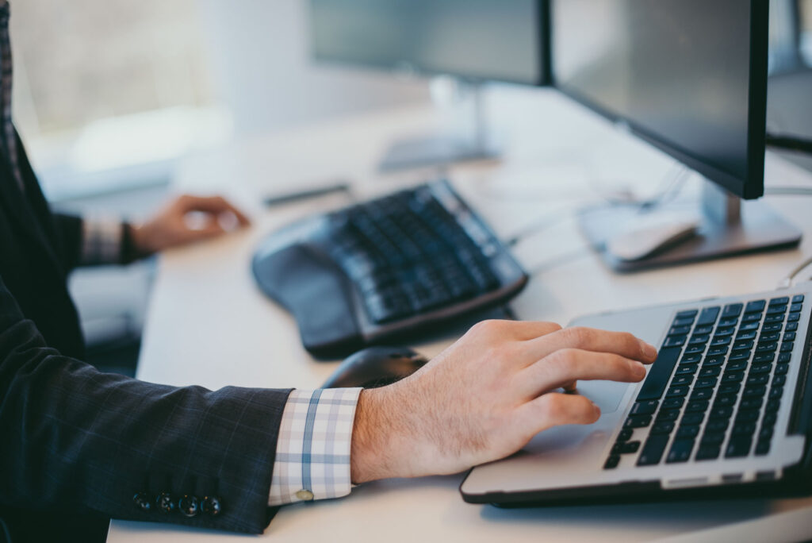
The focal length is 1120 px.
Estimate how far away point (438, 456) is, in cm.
91.8
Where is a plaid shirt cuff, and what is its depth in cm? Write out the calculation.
Location: (314, 446)
Opposite edges: (296, 501), (332, 388)
Apparent size = sqrt((332 - 296)^2 + (501 - 388)^2) = 119 px
Physical size: about 9.9 cm
Depth = focal length * physical size / apparent size = 1120 * 9.9 / 119 = 93.2 cm
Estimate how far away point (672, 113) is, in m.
1.15
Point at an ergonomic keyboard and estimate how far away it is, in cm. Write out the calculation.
Location: (384, 268)
Opposite edges: (260, 285), (506, 248)
Apparent size = sqrt((506 - 260)^2 + (285 - 248)^2) = 249 px
Physical size: about 27.2 cm
Depth = focal length * physical size / apparent size = 1120 * 27.2 / 249 = 122.3 cm
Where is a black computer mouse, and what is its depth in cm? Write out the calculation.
Location: (375, 367)
Opposite edges: (322, 385), (424, 357)
Apparent size = sqrt((424 - 322)^2 + (385 - 357)^2) = 106 px
Physical size: about 9.7 cm
Depth = focal length * physical size / apparent size = 1120 * 9.7 / 106 = 102.5 cm
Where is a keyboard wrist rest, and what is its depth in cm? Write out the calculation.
Location: (311, 298)
Opposite edges: (274, 251), (352, 350)
Apparent size = sqrt((352 - 274)^2 + (350 - 251)^2) = 126 px
Physical size: about 13.8 cm
Depth = focal length * physical size / apparent size = 1120 * 13.8 / 126 = 122.7 cm
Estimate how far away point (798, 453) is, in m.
0.81
